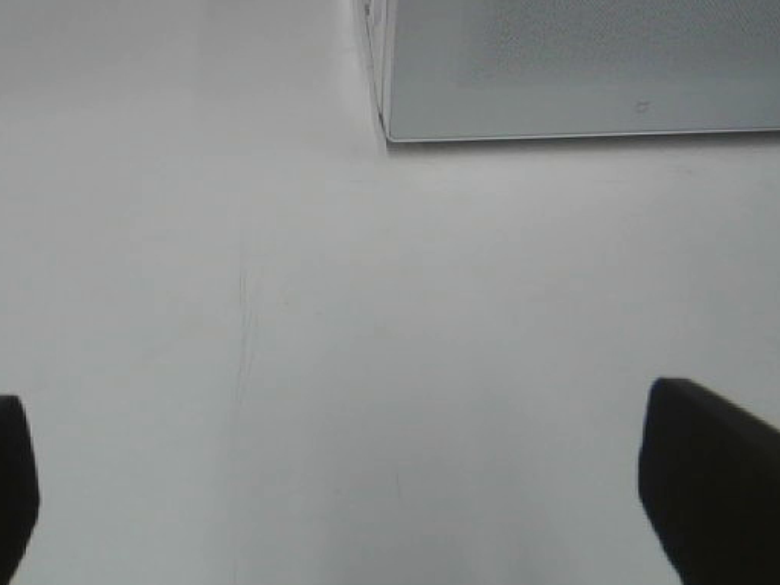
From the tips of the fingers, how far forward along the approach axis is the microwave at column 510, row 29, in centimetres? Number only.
40
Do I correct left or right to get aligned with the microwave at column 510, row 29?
right
